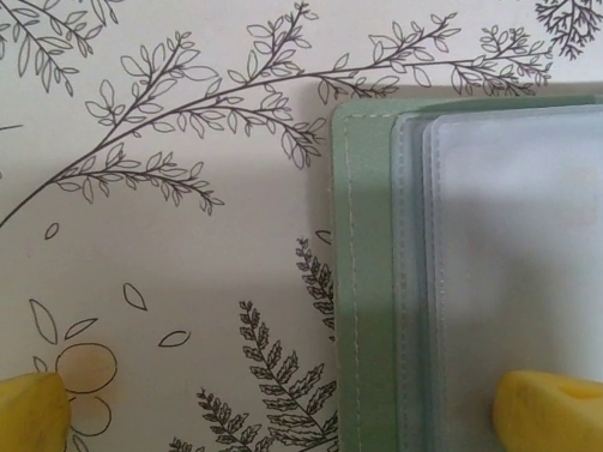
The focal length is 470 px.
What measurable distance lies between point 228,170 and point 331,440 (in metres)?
0.062

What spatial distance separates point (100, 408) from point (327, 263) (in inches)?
2.26

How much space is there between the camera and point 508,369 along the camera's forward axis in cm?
10.2

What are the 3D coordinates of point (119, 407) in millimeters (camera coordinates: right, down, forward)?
(-39, 38, 98)

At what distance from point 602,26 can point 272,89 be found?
0.248ft

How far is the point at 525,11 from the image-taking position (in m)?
0.104

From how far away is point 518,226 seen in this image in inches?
3.98

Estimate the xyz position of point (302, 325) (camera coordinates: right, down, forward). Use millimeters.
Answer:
(0, 21, 101)

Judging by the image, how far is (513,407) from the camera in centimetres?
9.4

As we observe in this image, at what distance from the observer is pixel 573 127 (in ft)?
0.331

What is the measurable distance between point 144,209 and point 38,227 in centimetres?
2.2

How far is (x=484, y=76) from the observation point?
0.103 meters

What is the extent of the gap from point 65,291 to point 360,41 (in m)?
0.083

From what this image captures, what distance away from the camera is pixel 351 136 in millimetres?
99

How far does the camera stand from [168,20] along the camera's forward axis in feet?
0.321

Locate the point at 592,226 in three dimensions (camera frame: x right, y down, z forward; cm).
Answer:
(6.3, 0.0, 10.3)

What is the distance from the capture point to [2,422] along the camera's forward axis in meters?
0.068

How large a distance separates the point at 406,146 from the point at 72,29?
0.247ft
